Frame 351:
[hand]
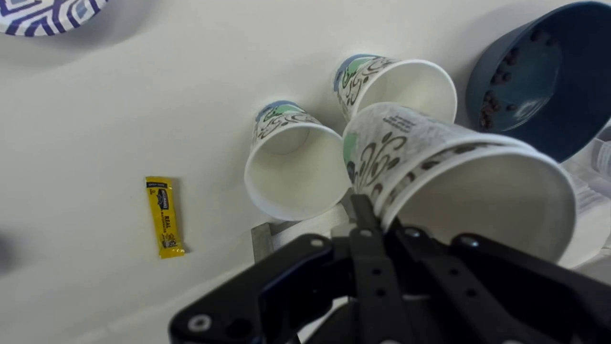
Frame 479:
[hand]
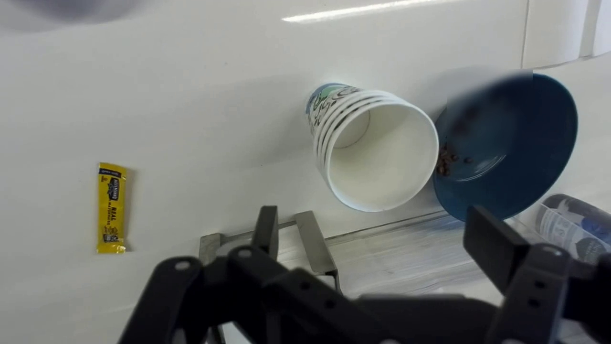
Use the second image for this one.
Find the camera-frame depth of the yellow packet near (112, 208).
37.0 cm

